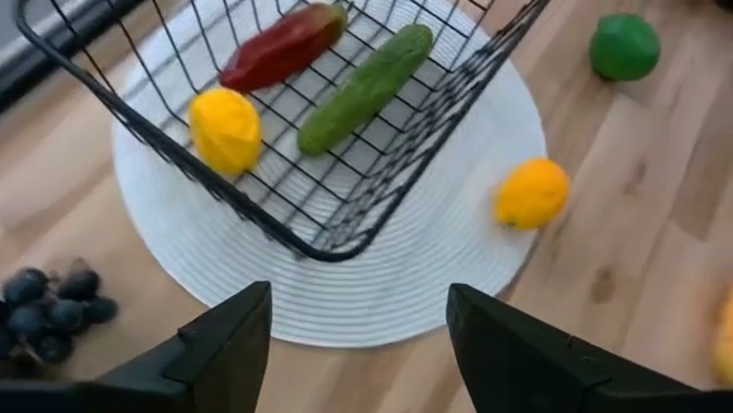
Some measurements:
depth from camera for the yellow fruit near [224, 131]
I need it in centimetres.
29.2 cm
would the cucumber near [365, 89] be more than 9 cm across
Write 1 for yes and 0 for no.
0
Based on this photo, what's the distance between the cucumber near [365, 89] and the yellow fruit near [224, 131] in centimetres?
11.6 cm
